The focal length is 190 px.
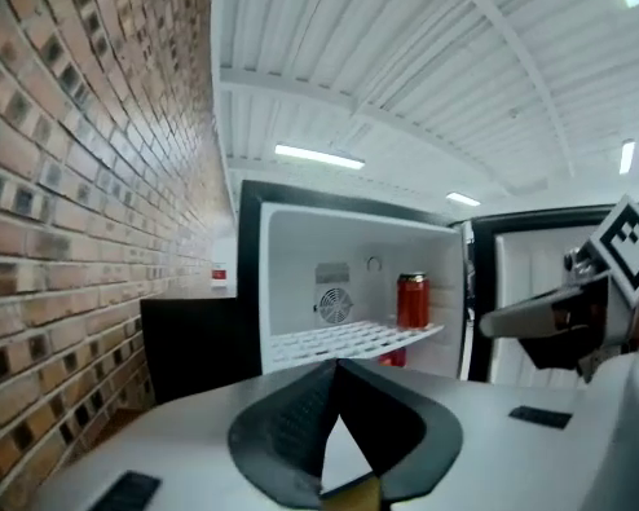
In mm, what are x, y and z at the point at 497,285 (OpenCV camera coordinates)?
(313, 51, 266)

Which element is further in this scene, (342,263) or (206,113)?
(206,113)

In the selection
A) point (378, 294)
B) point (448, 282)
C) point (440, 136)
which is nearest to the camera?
point (448, 282)

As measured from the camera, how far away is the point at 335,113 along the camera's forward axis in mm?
1774

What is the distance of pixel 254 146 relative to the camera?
2.33 meters

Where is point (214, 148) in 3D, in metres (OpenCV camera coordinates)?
(-0.932, -0.945, 1.498)

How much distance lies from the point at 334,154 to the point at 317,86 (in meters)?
0.73

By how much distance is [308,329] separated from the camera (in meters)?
0.40

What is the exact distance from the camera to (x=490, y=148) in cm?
193.8

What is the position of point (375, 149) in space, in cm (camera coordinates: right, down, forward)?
(72.1, -139.7, 231.9)

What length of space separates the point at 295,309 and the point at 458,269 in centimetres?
34.3

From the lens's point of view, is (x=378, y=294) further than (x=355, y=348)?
Yes

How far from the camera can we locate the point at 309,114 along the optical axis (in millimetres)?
1803

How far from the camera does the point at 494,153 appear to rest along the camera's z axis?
2028 mm

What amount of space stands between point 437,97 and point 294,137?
5.375 ft

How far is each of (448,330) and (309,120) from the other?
2.28 metres

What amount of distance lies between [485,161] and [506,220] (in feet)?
10.80

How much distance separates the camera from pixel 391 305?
492 mm

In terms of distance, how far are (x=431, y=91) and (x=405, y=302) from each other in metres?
2.08

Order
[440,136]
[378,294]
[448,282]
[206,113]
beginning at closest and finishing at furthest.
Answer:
[448,282] → [378,294] → [206,113] → [440,136]

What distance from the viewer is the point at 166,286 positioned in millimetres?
812

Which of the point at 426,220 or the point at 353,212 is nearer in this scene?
the point at 353,212

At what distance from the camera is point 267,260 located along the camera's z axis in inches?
7.35
